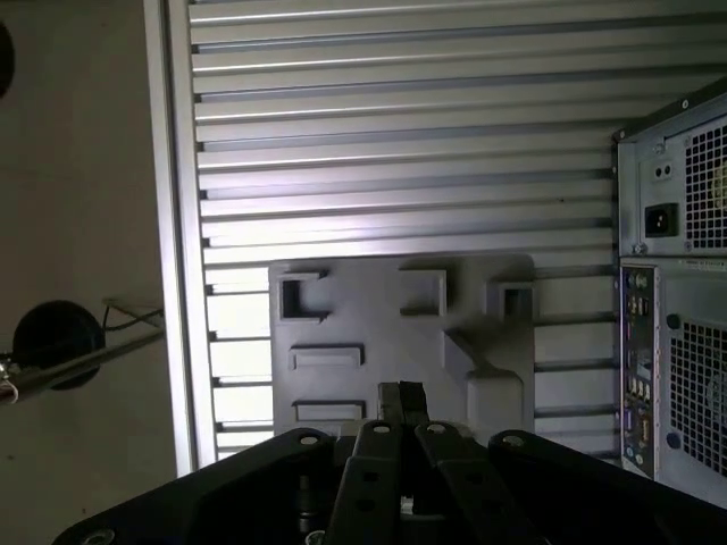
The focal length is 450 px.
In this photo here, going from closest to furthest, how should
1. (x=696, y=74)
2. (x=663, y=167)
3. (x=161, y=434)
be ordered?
(x=663, y=167) < (x=696, y=74) < (x=161, y=434)

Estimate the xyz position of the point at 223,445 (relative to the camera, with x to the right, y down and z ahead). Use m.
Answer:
(-0.121, 0.144, 0.383)

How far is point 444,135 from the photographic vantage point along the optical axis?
364mm

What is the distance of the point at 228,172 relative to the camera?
0.371 m

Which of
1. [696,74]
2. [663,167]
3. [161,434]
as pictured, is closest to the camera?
[663,167]

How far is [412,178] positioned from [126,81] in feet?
3.667

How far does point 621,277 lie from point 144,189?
1153 mm

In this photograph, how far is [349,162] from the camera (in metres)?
0.368

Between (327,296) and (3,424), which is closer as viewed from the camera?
(327,296)

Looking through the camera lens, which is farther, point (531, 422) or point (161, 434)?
point (161, 434)

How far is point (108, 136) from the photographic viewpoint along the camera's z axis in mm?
1167

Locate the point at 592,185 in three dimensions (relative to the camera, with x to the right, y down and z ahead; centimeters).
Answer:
(18.5, -7.5, 36.2)

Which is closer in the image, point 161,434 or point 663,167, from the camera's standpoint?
point 663,167

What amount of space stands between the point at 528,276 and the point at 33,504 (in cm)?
150.6

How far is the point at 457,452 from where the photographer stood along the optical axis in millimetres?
105

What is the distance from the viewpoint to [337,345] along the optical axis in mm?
368

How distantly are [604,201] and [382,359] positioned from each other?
8.75 inches

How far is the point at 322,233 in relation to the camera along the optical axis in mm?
372

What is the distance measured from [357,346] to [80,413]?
3.862 ft

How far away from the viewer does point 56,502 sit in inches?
48.49

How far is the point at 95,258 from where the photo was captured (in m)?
1.186

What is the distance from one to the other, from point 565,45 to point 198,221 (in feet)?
1.087

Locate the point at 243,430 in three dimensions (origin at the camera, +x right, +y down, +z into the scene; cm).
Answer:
(-10.3, 13.1, 38.2)
